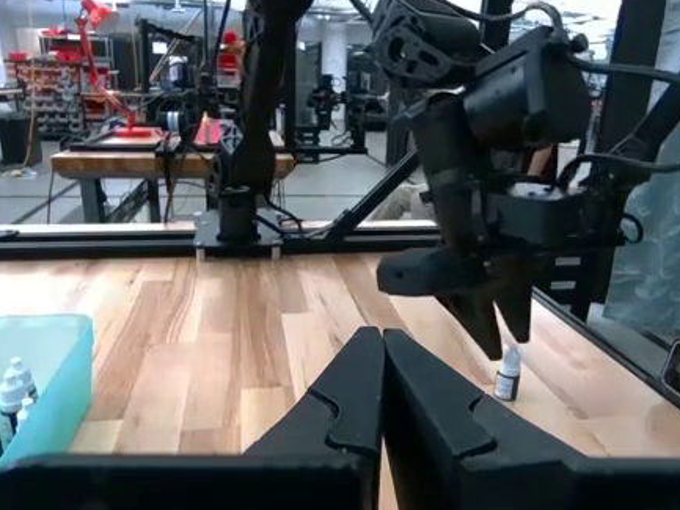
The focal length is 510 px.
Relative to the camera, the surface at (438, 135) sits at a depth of 0.37 m.
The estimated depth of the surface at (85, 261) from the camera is 0.72 m.
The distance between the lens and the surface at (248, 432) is 0.38 m.
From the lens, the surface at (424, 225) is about 0.86 m away.
